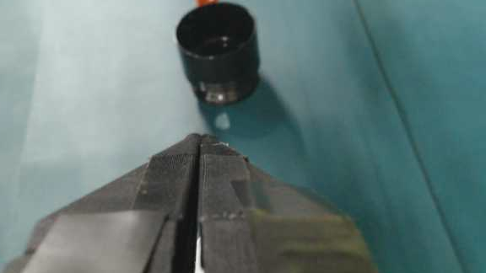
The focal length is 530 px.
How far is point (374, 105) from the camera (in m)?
0.464
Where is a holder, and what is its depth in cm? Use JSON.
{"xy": [218, 44], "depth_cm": 51.3}
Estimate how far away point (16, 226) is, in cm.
43.5
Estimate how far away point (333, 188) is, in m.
0.417
